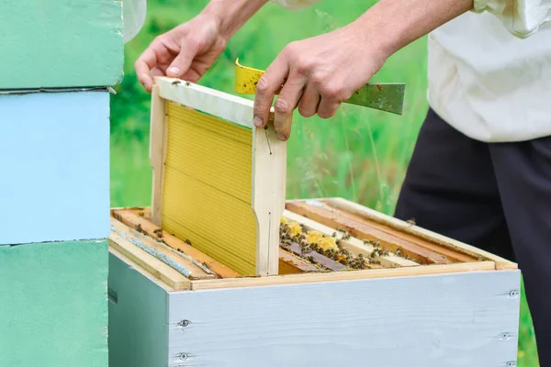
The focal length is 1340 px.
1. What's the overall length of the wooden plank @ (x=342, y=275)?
39 cm
